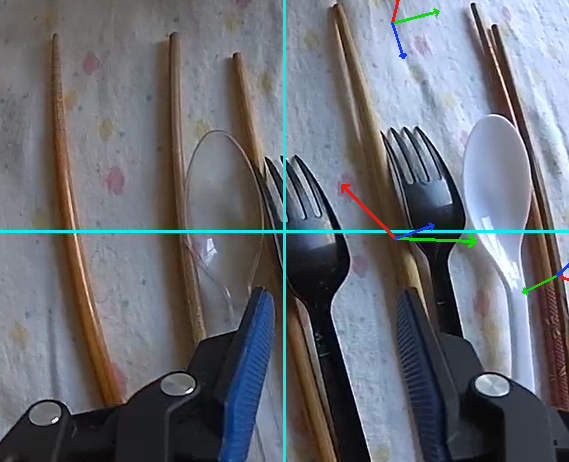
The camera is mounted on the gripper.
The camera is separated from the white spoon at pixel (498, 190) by 176 mm.
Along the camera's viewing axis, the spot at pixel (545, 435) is 61 mm out.
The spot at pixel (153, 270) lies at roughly 151 mm from the camera.
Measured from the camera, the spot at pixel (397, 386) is 160 mm away.
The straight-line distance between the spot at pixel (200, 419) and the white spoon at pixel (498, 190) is 154 mm.
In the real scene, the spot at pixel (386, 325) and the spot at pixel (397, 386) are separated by 25 mm, point to point.
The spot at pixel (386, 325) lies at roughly 163 mm from the camera.
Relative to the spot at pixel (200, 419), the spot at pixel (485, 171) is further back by 95 mm.
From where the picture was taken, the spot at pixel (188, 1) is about 166 mm away.
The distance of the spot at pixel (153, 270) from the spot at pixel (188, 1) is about 110 mm.
